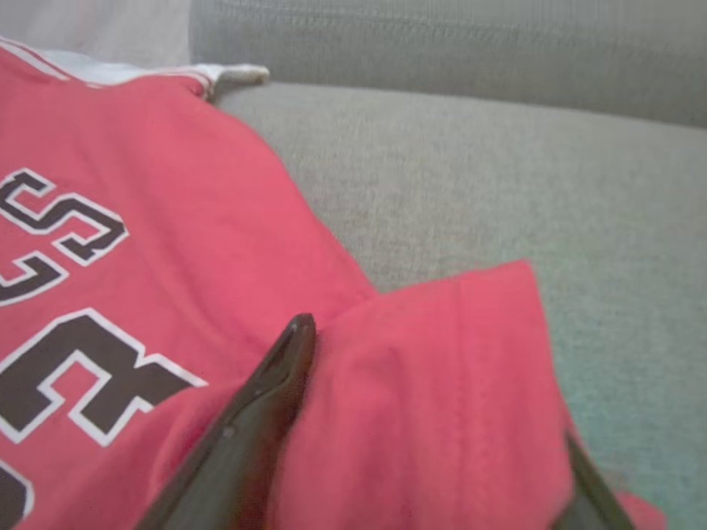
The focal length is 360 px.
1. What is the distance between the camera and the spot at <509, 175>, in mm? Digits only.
168
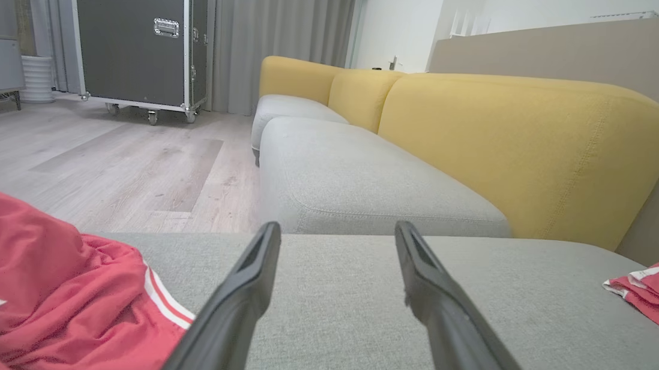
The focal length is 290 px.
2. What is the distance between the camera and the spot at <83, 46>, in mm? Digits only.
2016
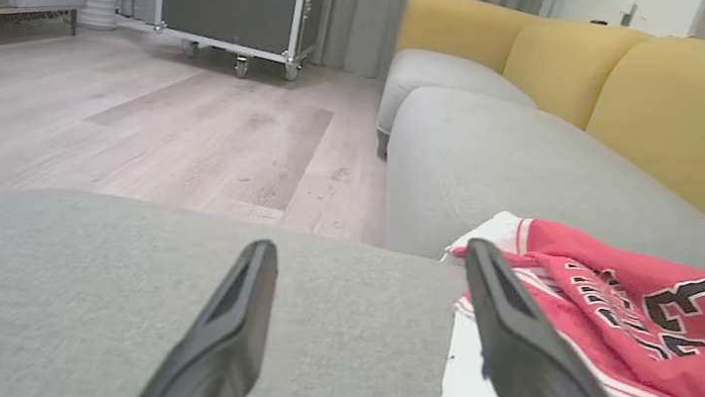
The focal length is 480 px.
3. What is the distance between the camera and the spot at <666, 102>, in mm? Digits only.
1198
